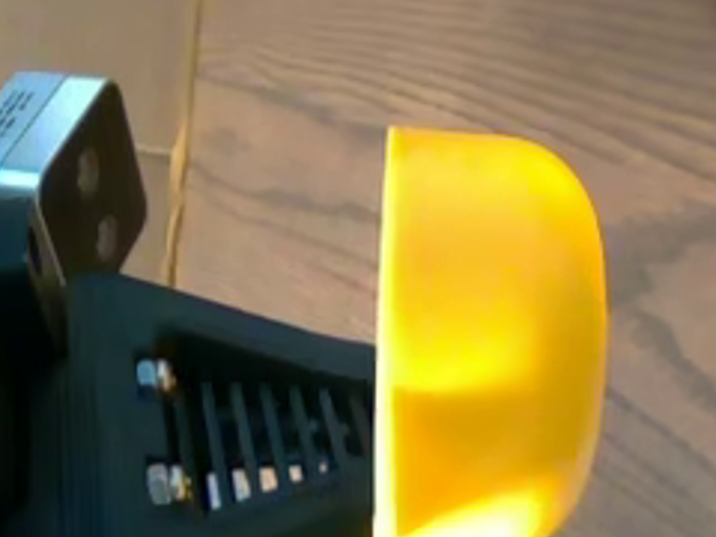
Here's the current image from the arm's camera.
### Checking: how far is pixel <413, 353> from my camera right now?
A: 0.09m
B: 0.13m
B

### Less than 1.2m from the camera: is that where pixel <311, 317> is?
A: No
B: Yes
B

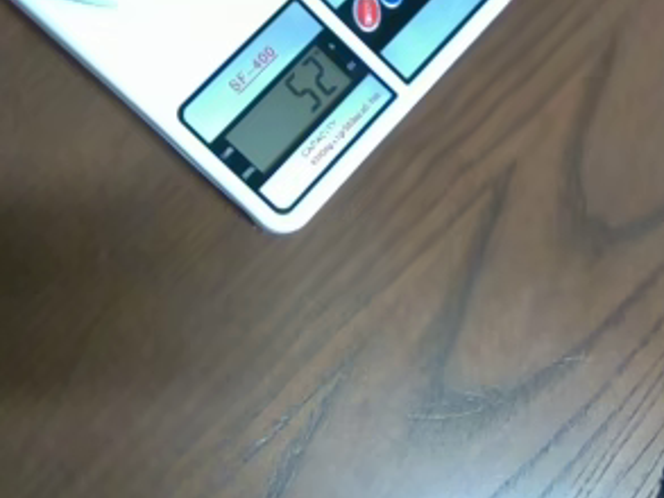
### Checking: how far is pixel <388, 130> from my camera right now?
A: 0.10m
B: 0.29m
C: 0.50m
D: 0.17m
B

### Less than 0.6m from the camera: is that where pixel <660, 177> is?
A: Yes
B: No
A

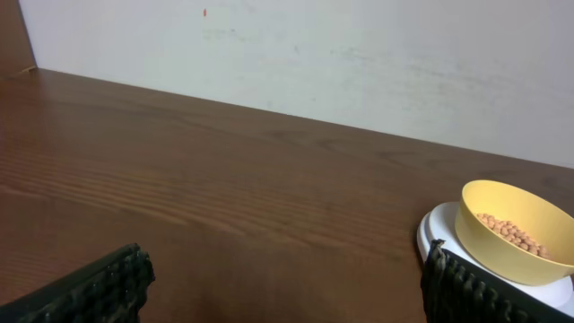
### Checking: how far is pixel <266, 14> from my camera right now?
A: 1.14m
B: 5.42m
C: 0.52m
D: 2.48m
C

### Less than 0.3m from the camera: is that where pixel <351, 142> is?
A: Yes
B: No
B

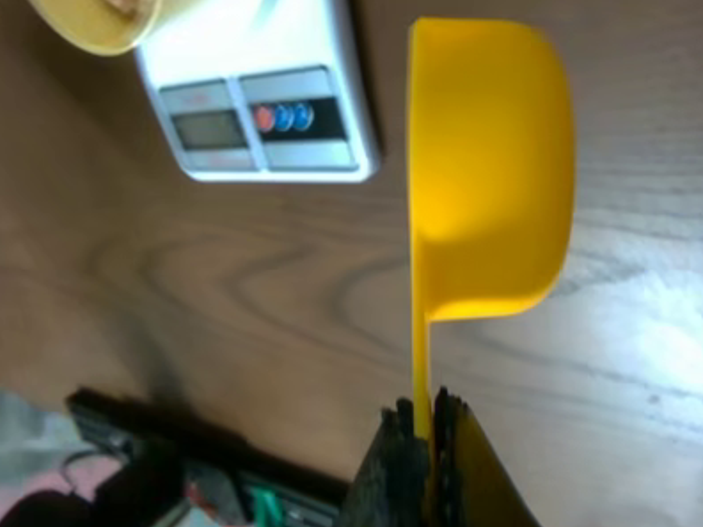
### Checking: how far is pixel <460, 393> from my camera right now?
A: 0.10m
B: 0.34m
C: 0.65m
D: 0.18m
B

### Less than 0.2m from the camera: is that where pixel <208, 61> is?
A: No
B: Yes
A

